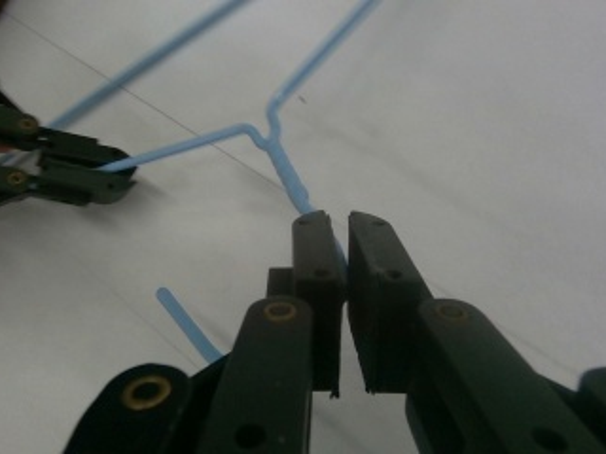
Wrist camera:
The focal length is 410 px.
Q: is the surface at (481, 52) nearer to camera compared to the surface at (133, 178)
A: Yes
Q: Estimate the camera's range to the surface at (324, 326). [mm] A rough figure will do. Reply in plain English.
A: Close to 77mm.
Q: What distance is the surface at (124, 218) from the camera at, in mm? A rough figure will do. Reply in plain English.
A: It's about 219mm away.
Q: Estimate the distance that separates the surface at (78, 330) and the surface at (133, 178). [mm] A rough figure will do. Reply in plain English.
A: Straight line: 84mm.
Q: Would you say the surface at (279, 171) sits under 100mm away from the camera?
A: No
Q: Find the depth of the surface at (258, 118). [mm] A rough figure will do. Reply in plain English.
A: Close to 208mm.
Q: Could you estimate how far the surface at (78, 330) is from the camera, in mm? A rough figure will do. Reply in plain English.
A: Around 213mm.
